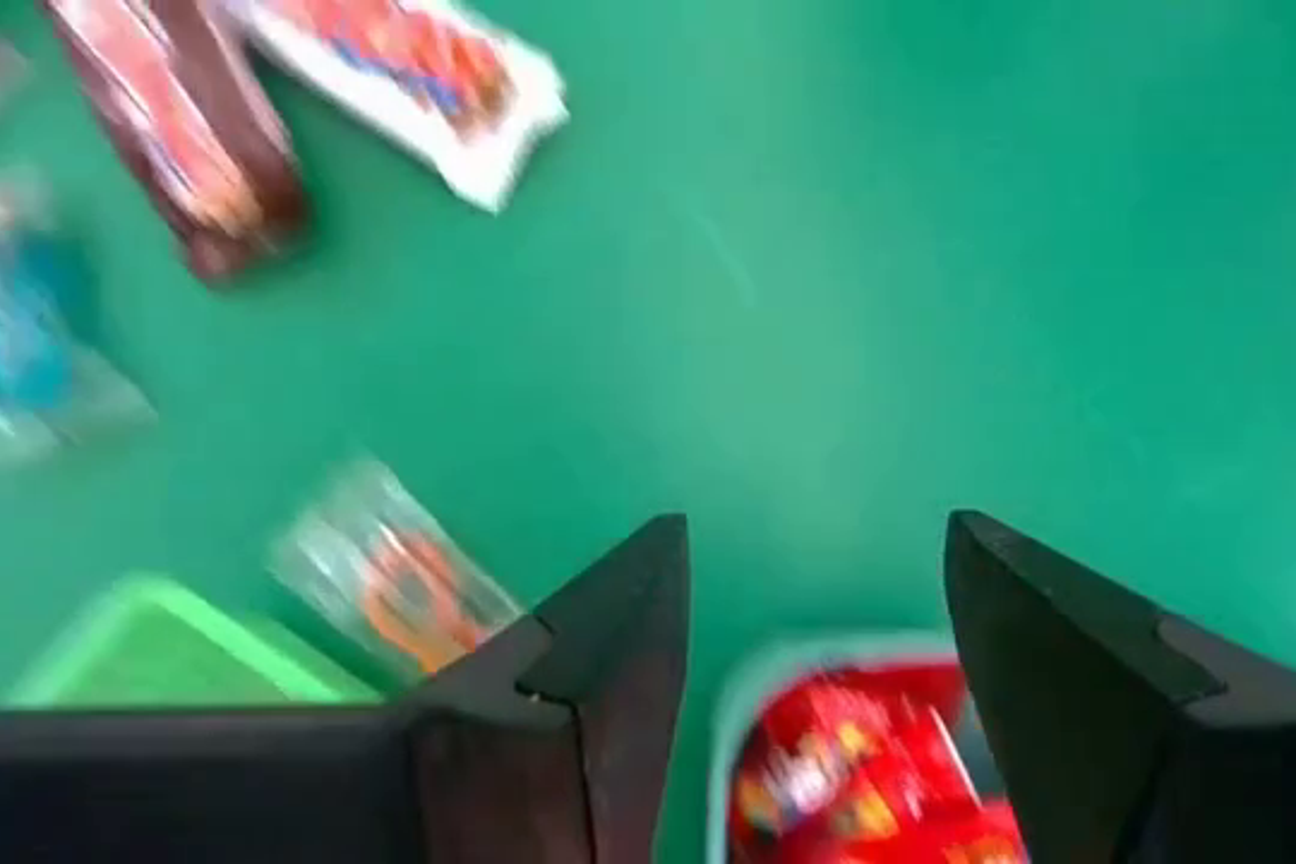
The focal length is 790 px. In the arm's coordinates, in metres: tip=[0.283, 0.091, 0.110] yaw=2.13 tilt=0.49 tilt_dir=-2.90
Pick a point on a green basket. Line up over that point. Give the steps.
Green basket: at (145, 649)
Going straight down, the gripper lands at: (713, 539)
Error right in the image: about -0.118 m
Error up in the image: about -0.019 m
Image right, in the arm's axes = (cos(yaw), sin(yaw)) = (cos(2.13), sin(2.13)) = (-0.531, 0.848)
Image up, in the arm's axes = (-sin(yaw), cos(yaw)) = (-0.848, -0.531)
Move = error right * image right + error up * image up = -0.118 * (-0.531, 0.848) + (-0.019) * (-0.848, -0.531) = (0.079, -0.090) m
New position = tip + move = (0.283, 0.091) + (0.079, -0.090) = (0.362, 0.001) m
Length of the move = sqrt(0.079^2 + (-0.090)^2) = 0.120 m
Lined up to begin with (within 0.02 m)? 0.120 >= 0.02, so no
